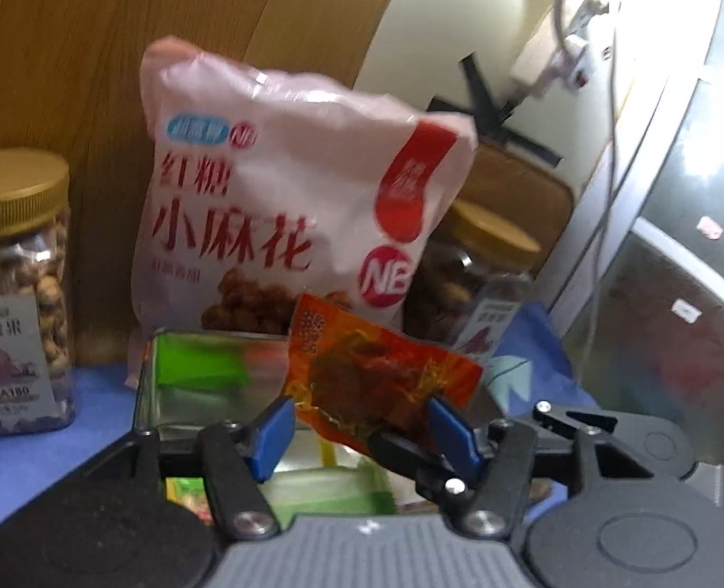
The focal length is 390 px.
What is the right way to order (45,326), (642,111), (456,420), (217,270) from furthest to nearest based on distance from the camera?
(642,111), (217,270), (45,326), (456,420)

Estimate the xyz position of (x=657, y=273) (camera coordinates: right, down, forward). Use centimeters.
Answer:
(41.1, -3.4, 43.3)

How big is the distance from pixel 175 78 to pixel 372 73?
0.15 m

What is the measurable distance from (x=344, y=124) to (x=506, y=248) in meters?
0.16

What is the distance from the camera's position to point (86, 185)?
20.6cm

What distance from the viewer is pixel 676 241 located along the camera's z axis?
0.41 metres

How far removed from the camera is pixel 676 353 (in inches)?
16.00

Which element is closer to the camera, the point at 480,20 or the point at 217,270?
the point at 217,270

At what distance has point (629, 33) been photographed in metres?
0.37

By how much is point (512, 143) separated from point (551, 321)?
0.30 m

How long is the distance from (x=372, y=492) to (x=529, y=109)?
0.40m

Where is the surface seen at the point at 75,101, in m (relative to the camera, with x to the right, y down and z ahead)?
(-0.177, -0.122, 0.173)

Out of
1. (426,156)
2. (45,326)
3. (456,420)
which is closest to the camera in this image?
(456,420)

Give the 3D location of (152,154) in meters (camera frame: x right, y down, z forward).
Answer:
(-0.135, -0.092, 0.218)

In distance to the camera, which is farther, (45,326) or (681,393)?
(681,393)

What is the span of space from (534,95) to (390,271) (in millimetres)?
241

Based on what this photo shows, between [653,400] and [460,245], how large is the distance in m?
0.40

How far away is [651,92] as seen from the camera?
0.40 meters

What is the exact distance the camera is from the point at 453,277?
12.46 inches

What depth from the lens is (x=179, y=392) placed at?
197 millimetres

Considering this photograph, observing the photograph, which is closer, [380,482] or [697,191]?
[380,482]

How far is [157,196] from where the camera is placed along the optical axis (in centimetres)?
20.1

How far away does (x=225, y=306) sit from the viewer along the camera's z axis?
0.23 meters
